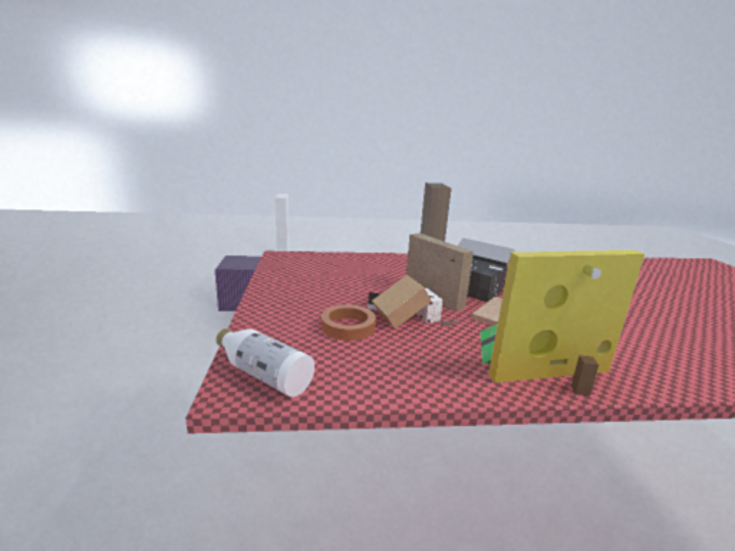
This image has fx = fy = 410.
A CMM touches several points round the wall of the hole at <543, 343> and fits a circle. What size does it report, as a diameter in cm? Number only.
5
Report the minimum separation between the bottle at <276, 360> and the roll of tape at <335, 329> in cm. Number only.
12
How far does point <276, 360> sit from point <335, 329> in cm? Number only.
18
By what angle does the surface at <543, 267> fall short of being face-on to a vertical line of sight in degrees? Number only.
90
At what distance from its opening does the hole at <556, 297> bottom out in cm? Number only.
1
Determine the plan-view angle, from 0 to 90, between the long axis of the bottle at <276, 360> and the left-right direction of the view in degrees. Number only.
35
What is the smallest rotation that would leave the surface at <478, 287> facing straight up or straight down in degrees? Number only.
90
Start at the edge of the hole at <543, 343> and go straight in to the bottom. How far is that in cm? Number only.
2
